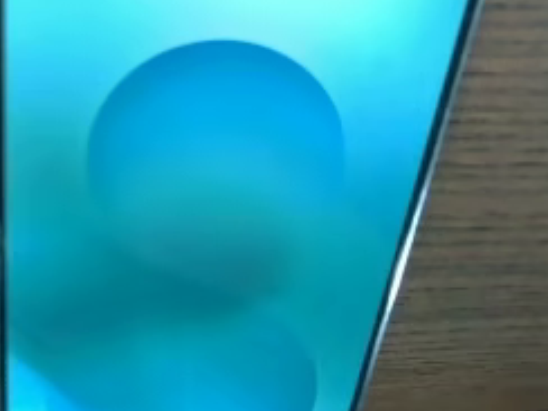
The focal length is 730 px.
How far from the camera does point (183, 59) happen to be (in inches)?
4.15

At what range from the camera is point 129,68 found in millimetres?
105

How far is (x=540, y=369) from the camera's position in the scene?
16.3cm

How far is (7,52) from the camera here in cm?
10.1

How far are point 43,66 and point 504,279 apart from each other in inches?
3.84

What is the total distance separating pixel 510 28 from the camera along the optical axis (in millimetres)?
122

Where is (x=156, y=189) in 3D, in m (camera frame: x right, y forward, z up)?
(-0.019, 0.115, 0.003)

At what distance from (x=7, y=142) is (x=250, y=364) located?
60mm

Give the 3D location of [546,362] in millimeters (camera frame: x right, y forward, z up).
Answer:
(58, 163, -34)

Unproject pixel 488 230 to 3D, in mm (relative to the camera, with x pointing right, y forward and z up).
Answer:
(40, 142, -5)

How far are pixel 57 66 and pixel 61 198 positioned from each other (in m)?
0.022

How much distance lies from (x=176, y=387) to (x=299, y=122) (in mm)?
57

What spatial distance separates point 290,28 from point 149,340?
60 millimetres

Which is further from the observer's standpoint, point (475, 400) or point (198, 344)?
point (475, 400)

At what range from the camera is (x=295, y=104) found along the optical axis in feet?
0.366

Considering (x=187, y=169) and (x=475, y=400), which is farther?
(x=475, y=400)

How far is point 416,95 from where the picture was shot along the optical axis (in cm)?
11.4

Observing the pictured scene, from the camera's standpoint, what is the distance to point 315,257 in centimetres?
12.6

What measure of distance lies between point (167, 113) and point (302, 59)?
0.071 ft

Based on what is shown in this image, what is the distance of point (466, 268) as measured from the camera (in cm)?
14.6
